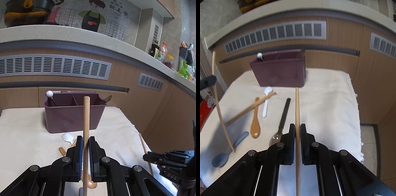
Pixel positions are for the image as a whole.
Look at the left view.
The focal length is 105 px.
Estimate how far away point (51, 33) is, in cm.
25.6
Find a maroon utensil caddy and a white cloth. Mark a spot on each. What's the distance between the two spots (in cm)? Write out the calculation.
Maroon utensil caddy: at (73, 113), depth ≈ 29.7 cm
White cloth: at (17, 140), depth ≈ 25.9 cm
Difference in the image plane ≈ 19.3 cm
Depth difference = 29.7 − 25.9 = 3.8 cm
Total distance = √(difference in the image plane² + depth difference²) = √(19.3² + 3.8²) = 19.7 cm
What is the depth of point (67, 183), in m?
0.201
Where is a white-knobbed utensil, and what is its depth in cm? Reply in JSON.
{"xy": [49, 95], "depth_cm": 29.5}
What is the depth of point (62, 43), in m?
0.304
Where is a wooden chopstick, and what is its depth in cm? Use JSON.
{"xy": [85, 125], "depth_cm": 11.7}
